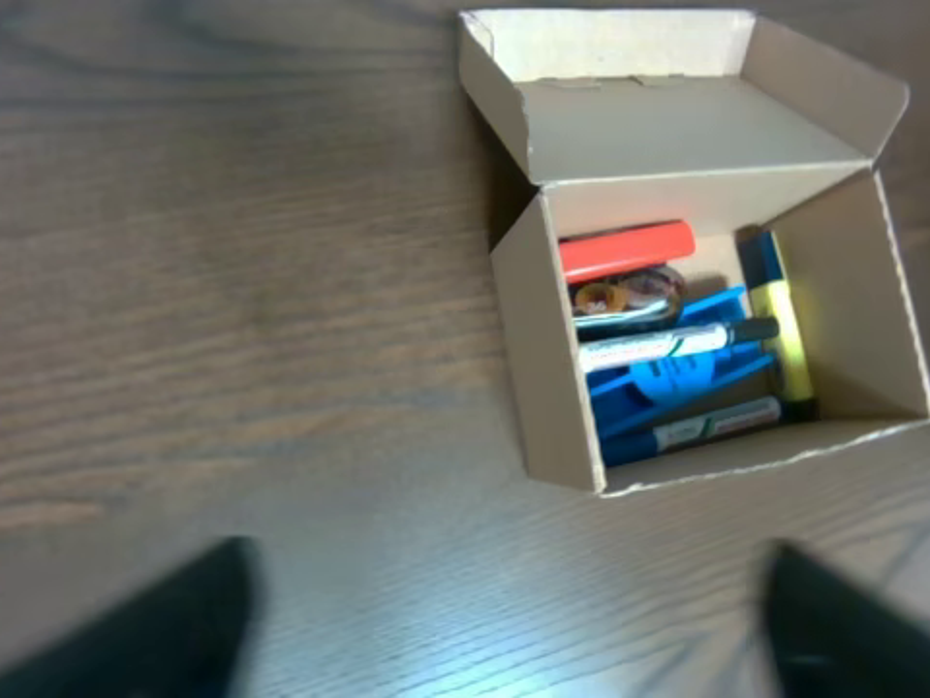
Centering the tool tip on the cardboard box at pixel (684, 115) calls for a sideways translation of 105 millimetres right.
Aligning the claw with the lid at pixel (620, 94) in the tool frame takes 71 millimetres right and 44 millimetres up.
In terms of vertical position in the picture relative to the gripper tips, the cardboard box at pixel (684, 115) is further up.
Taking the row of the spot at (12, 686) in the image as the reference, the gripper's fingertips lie above it.
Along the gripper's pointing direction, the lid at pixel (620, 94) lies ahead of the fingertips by 336 millimetres.
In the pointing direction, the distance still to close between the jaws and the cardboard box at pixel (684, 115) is 312 millimetres.
